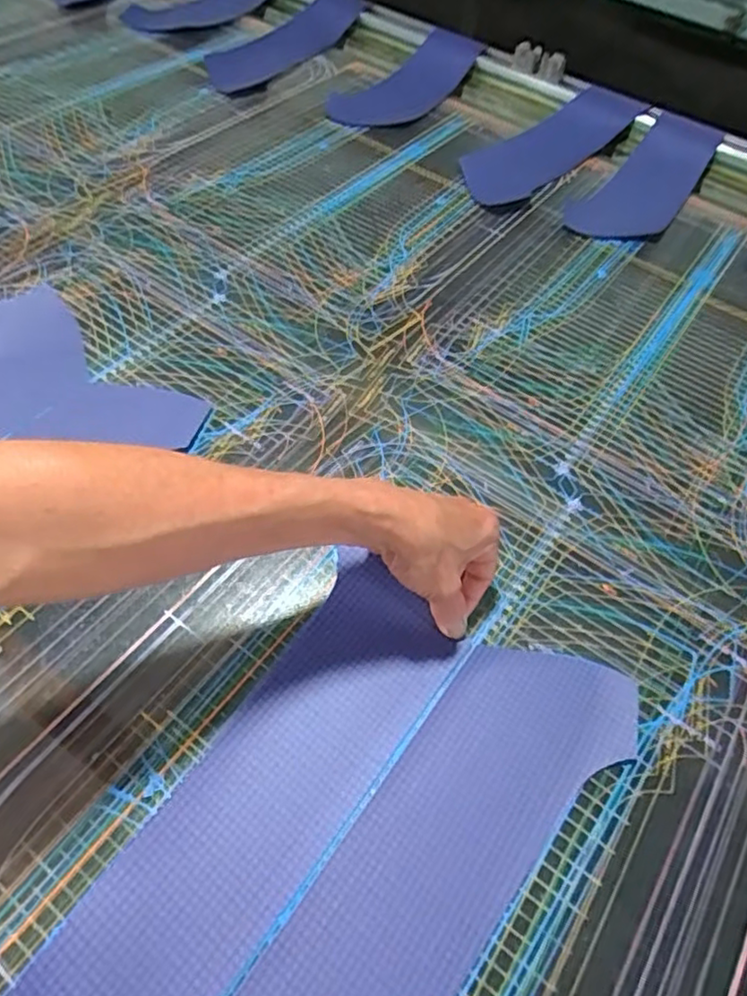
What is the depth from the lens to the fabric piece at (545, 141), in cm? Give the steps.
Opposite edges: (471, 195), (640, 102)
Actual size across the view ~ 24.9 cm
Size in pixels = sqrt((640 - 471)**2 + (195 - 102)**2) = 193 px
Focal length ~ 640 px
Distance from the camera = focal length * actual size / size in pixels = 640 * 24.9 / 193 = 82.6 cm
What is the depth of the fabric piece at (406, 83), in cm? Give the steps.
Opposite edges: (345, 125), (476, 41)
Actual size across the view ~ 22.0 cm
Size in pixels = sqrt((476 - 345)**2 + (125 - 41)**2) = 156 px
Distance from the camera = focal length * actual size / size in pixels = 640 * 22.0 / 156 = 90.3 cm
